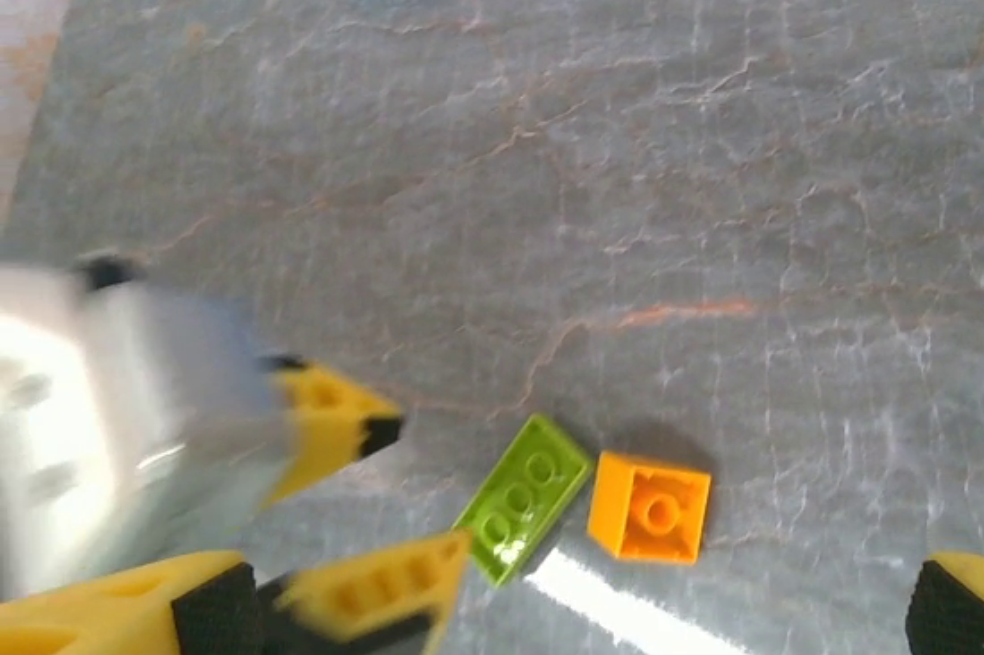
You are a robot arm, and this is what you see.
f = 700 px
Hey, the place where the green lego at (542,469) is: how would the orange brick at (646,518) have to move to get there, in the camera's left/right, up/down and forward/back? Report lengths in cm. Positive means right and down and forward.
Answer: [-3.8, -1.0, 3.5]
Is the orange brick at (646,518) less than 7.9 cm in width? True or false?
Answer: True
